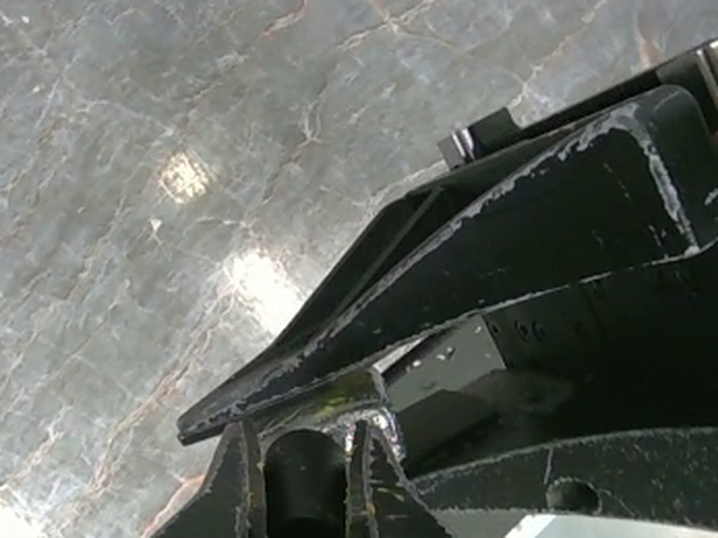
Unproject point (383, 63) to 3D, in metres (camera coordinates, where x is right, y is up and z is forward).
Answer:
(0.012, 0.099, 0.402)

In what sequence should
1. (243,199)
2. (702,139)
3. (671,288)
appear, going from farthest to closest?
1. (243,199)
2. (671,288)
3. (702,139)

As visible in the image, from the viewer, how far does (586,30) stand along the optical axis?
1.476 ft

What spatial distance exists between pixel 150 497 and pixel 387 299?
25.4 cm

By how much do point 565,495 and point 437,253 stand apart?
0.165ft

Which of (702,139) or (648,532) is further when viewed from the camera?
(648,532)

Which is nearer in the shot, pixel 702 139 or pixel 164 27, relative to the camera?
pixel 702 139

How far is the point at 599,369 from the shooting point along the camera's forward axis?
16.4 centimetres

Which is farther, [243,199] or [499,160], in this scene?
[243,199]

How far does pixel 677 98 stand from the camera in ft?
0.368

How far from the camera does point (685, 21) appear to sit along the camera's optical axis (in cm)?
47.7

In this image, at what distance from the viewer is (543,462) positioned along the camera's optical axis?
14.5cm

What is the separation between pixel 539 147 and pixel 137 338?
25.8 centimetres

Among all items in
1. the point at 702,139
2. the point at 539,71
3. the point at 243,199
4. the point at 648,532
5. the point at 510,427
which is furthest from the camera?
the point at 648,532

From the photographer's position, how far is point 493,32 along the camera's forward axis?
426 mm

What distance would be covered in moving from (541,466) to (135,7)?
11.25 inches

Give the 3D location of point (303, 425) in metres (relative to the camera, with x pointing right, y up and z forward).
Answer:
(-0.011, -0.031, 0.156)

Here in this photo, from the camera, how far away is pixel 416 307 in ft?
0.487

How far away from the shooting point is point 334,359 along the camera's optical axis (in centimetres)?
15.7

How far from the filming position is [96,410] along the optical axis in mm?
351

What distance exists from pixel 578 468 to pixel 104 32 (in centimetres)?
28.8

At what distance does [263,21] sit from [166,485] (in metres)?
0.217

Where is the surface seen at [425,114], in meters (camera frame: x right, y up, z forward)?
(0.032, 0.076, 0.412)
